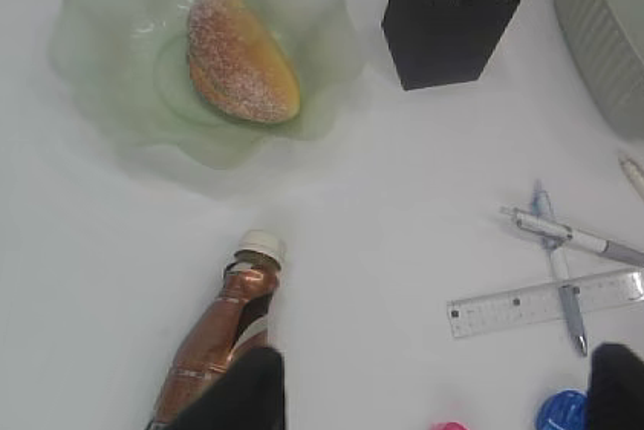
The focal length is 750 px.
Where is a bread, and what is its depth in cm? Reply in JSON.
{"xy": [240, 69], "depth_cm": 54.5}
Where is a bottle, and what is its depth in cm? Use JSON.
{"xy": [233, 326], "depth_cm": 47.6}
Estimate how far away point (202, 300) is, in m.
0.530
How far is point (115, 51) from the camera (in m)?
0.573
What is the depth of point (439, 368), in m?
0.551
